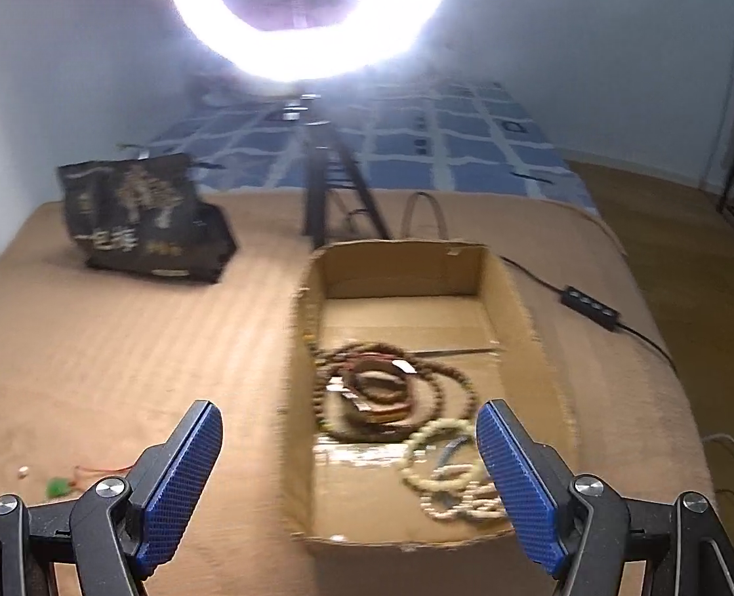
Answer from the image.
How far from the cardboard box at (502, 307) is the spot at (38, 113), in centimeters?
86.0 centimeters

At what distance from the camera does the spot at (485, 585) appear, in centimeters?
20.3 centimeters

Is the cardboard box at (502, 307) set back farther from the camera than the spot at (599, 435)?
Yes

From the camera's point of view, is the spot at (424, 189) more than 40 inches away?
No

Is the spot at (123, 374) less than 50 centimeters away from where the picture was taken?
Yes

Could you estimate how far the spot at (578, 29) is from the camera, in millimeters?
1151 millimeters

